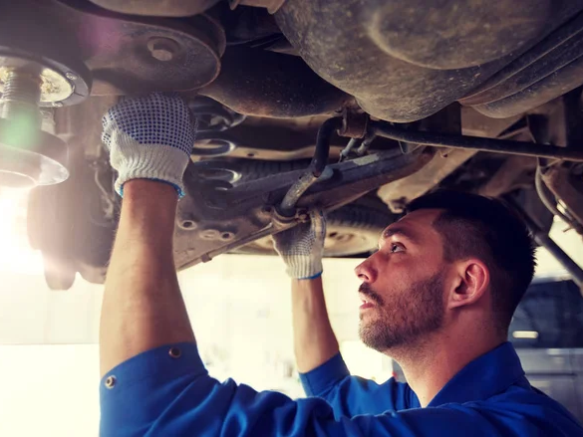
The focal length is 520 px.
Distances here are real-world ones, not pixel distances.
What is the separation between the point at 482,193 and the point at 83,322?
16.7 ft

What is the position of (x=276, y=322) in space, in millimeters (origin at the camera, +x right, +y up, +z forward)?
(-187, -1299, 6481)

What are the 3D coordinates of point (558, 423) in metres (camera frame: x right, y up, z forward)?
(0.38, -0.29, 0.74)

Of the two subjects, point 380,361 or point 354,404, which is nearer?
point 354,404

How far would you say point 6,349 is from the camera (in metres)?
5.00

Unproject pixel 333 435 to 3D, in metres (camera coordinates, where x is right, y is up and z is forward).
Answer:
(0.05, -0.27, 0.65)

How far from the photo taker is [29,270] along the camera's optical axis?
5.01 meters

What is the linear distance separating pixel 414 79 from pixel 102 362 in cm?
53

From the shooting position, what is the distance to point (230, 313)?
645 centimetres

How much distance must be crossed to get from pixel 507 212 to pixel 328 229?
1.71 feet

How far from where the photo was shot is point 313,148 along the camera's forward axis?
1421 millimetres

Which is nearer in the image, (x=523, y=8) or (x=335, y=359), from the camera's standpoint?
(x=523, y=8)

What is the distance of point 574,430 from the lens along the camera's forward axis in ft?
2.52

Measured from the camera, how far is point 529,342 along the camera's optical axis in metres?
2.15

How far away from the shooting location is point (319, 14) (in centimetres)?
56

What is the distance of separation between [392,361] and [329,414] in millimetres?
1888

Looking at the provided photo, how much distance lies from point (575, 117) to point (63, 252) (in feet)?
3.94

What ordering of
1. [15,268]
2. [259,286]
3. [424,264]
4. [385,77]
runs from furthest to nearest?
[259,286], [15,268], [424,264], [385,77]

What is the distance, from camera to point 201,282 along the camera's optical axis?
252 inches

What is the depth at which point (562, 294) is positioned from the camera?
215 centimetres

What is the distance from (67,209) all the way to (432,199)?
0.85 m

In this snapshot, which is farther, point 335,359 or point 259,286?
point 259,286

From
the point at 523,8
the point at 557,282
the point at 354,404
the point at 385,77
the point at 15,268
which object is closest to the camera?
the point at 523,8
